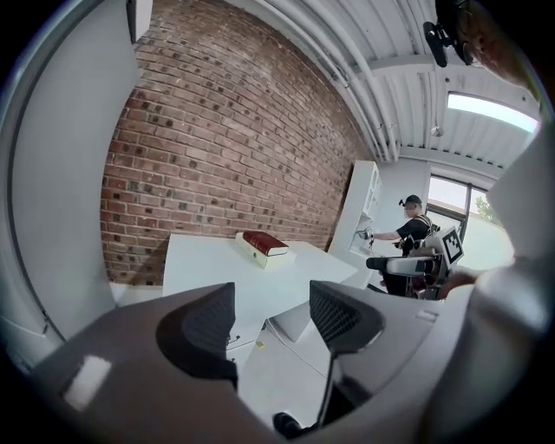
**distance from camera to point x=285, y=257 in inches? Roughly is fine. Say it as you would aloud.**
twenty-eight inches

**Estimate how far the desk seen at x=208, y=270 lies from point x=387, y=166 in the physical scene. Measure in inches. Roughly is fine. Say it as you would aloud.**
one hundred thirty-seven inches

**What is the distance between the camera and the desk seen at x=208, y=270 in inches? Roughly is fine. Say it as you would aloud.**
nineteen inches

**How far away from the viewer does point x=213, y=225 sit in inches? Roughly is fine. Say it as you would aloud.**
thirty-one inches

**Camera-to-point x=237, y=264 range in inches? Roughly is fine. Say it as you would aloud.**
twenty-three inches

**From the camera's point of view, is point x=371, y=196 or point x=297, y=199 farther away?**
point x=371, y=196

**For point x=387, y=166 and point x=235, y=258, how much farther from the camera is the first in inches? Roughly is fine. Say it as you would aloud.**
sixty-two inches

